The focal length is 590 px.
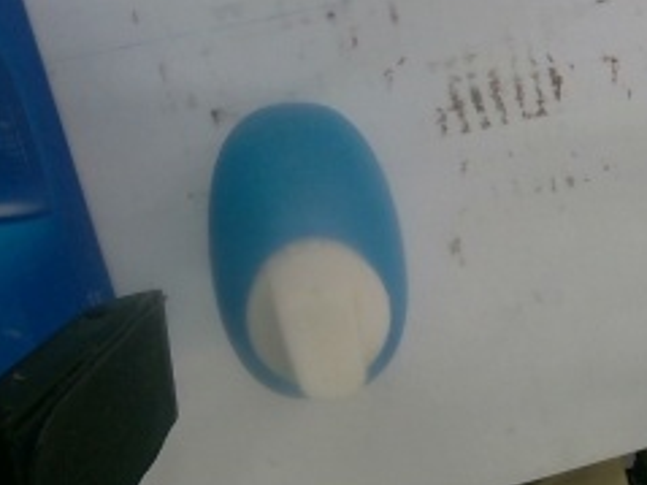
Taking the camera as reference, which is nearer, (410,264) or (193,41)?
(193,41)

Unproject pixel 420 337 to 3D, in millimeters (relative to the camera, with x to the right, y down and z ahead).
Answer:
(57, 55, 335)

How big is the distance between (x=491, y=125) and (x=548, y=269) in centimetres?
9.0

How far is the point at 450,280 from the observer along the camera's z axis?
0.331 m

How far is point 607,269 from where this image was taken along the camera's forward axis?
336mm

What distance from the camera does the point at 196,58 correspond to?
301 millimetres

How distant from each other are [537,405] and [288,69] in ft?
0.801

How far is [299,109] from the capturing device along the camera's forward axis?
30.7 centimetres

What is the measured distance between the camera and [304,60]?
0.999 feet

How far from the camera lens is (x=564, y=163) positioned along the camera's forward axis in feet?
1.058

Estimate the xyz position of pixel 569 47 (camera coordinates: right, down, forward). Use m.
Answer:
(0.132, -0.104, 0.311)

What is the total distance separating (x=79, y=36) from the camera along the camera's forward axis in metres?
0.296

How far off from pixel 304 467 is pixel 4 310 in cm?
20.5

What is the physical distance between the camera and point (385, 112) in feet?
1.023

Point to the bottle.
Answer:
(312, 261)

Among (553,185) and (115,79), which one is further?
(553,185)

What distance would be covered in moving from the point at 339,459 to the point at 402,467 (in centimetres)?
3.9

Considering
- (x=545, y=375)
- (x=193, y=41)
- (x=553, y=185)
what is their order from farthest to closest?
1. (x=545, y=375)
2. (x=553, y=185)
3. (x=193, y=41)
